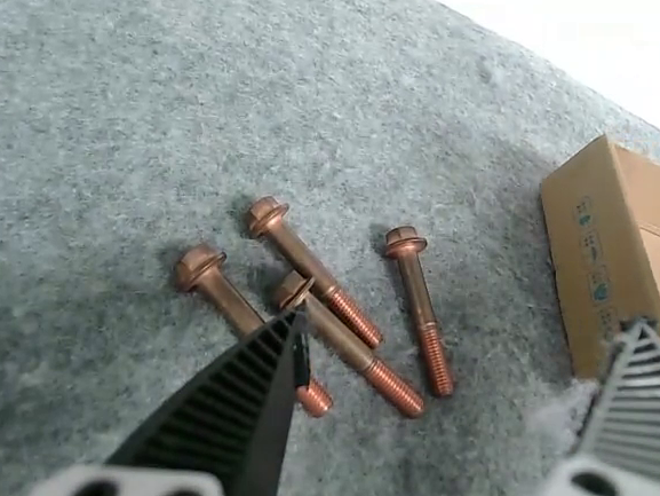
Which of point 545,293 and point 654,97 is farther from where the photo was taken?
point 654,97

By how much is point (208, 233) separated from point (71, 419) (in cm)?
8.6

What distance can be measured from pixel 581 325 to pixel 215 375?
233 millimetres

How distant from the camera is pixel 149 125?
0.237 m

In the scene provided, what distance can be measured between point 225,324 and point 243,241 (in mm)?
40

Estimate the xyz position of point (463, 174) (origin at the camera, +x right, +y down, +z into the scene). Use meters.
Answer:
(0.084, -0.046, 0.320)

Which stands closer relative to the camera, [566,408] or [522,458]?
[522,458]

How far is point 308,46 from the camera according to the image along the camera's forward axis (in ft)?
1.059

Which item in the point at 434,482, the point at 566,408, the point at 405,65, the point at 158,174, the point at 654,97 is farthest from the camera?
the point at 654,97

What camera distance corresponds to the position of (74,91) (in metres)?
0.230

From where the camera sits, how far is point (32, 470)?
15.1 centimetres

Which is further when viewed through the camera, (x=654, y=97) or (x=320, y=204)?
(x=654, y=97)

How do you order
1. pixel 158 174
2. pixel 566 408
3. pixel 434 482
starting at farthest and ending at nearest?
pixel 566 408 > pixel 158 174 > pixel 434 482

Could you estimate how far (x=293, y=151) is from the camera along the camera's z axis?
266 mm

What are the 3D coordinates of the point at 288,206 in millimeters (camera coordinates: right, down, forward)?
(-18, -18, 227)

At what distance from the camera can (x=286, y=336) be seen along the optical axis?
121mm

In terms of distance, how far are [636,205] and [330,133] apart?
239mm

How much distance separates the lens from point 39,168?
7.96 inches

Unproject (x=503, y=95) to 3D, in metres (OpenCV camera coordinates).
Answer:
(0.135, -0.118, 0.397)

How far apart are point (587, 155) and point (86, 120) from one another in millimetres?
269

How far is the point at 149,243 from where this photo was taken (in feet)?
0.670

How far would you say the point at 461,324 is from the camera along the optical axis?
0.251m

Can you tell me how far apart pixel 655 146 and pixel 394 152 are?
31.9 cm
